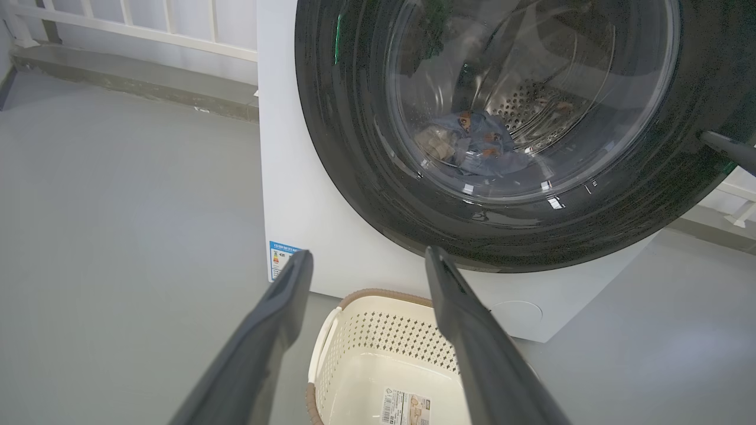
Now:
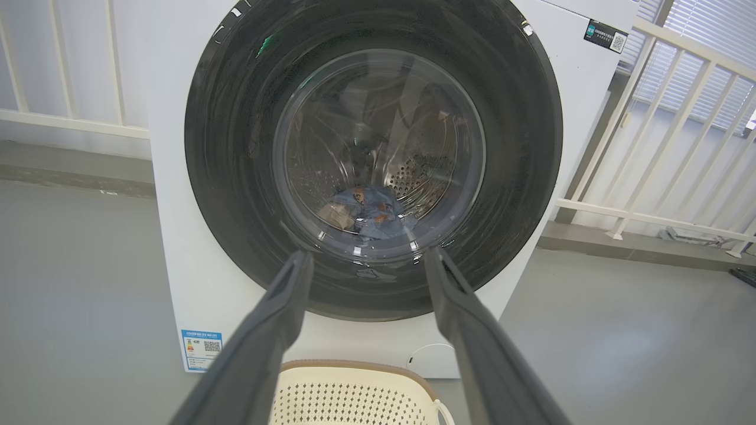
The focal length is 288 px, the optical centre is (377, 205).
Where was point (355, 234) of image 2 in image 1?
[454, 167]
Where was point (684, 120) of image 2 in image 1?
out of view
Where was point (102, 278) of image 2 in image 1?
[198, 187]
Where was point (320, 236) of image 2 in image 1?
[423, 163]
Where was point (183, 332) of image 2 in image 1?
[271, 243]
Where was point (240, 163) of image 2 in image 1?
[352, 64]
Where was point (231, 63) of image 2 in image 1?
out of view
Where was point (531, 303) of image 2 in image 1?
[623, 280]
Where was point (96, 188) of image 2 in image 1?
[191, 104]
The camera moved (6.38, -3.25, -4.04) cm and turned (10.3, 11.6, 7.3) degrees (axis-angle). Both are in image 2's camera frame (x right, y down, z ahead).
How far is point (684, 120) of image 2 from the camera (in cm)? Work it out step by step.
In image 1: out of view, so can't triangulate
Depth ≈ 100.0 cm
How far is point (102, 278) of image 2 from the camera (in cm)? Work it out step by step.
In image 1: (198, 187)
Lens distortion: too large to triangulate
Depth ≈ 68.0 cm
